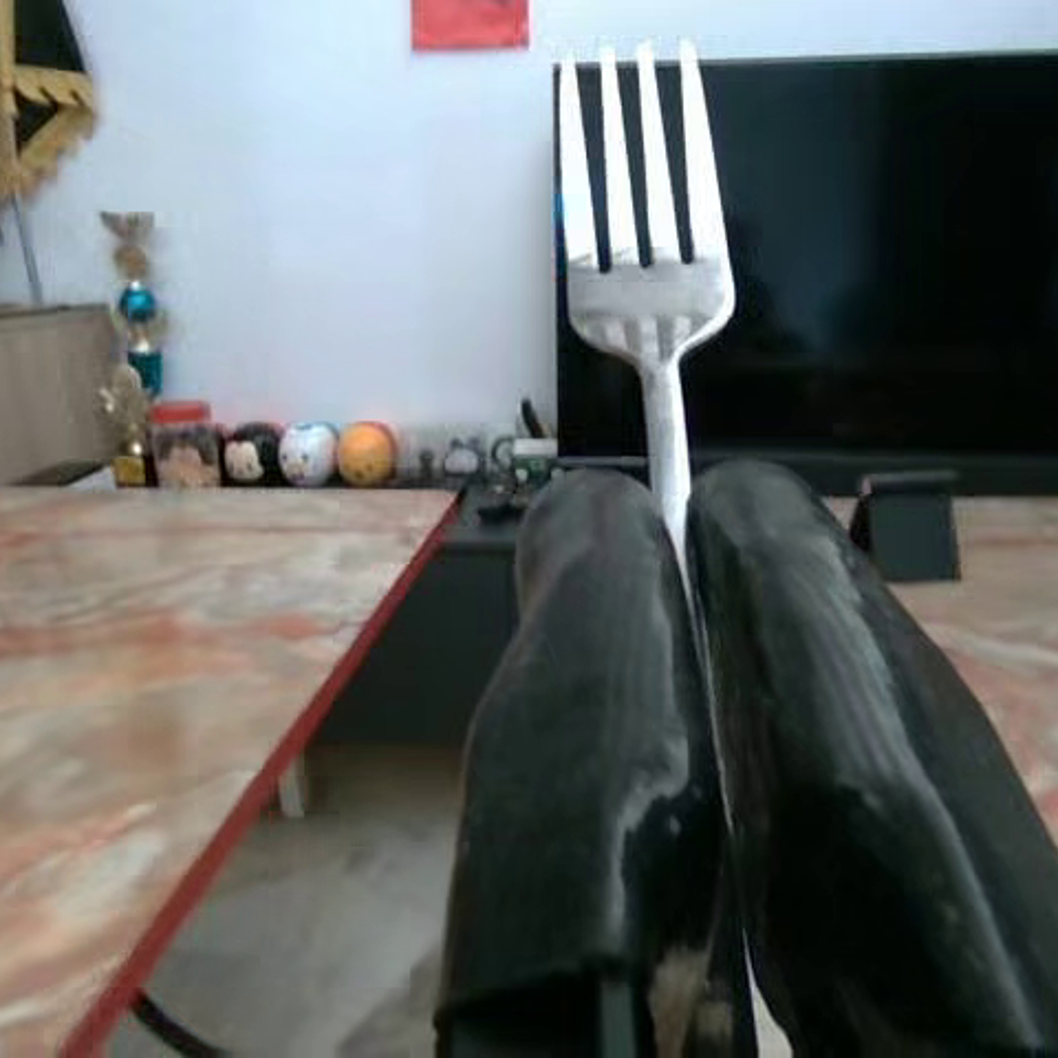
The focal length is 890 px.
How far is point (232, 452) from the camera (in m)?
1.581
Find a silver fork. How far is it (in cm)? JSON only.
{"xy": [646, 314], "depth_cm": 12.1}
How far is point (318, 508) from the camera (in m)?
0.905
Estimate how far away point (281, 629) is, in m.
0.605
